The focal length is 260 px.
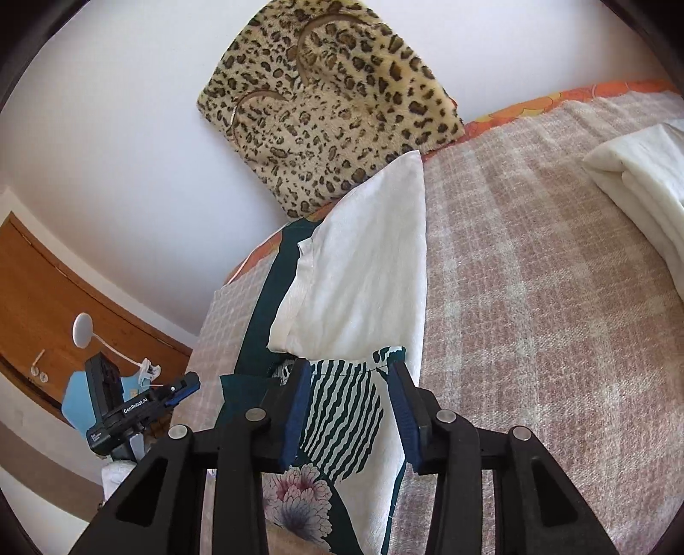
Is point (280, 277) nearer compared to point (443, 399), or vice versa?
point (443, 399)

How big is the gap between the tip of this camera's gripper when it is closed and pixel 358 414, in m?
0.062

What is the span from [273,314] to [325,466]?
219mm

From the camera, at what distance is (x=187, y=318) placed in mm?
1391

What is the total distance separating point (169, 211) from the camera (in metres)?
0.658

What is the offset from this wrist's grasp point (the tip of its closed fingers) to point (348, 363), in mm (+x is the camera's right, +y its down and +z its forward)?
(1, 16, 75)

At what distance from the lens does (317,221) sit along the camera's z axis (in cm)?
40.9

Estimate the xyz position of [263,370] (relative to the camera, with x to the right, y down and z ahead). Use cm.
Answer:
(-9.5, 8.5, 28.5)

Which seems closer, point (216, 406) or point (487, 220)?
point (487, 220)

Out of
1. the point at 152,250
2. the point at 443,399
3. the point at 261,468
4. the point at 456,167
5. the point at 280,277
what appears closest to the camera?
the point at 261,468

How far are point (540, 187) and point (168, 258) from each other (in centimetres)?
112.6

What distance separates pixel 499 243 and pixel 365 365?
13.5 cm

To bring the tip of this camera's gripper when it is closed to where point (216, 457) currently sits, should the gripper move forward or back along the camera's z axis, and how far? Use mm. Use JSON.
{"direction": "back", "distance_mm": 66}

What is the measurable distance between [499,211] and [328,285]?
18.9cm

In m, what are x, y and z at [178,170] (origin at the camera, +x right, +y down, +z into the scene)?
(-0.429, -0.323, 0.525)

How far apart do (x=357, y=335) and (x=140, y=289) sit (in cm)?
154.4

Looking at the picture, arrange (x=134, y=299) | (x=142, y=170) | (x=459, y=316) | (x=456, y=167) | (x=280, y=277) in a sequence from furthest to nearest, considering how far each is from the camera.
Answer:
(x=134, y=299) > (x=142, y=170) > (x=280, y=277) > (x=456, y=167) > (x=459, y=316)

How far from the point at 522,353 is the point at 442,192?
183 mm

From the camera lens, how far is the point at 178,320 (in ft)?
4.821

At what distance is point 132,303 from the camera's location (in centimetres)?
131.7

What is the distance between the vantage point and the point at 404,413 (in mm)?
86

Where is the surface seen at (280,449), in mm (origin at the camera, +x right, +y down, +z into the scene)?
(-19, 44, 66)

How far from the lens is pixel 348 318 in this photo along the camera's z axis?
0.240 meters

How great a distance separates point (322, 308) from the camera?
273 mm

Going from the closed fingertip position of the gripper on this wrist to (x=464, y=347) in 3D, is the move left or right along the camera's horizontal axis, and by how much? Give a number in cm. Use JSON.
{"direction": "right", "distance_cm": 7.3}

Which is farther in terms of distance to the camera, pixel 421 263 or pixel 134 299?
pixel 134 299

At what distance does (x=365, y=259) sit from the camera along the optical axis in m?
0.269
